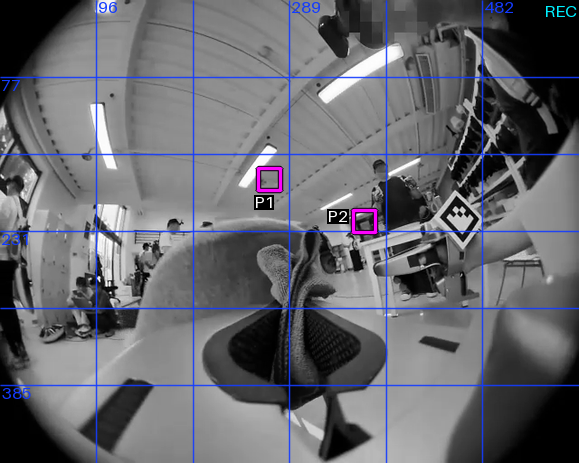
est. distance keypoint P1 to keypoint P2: 4.28 metres.
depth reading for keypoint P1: 3.31 metres.
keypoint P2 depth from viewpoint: 5.35 metres.
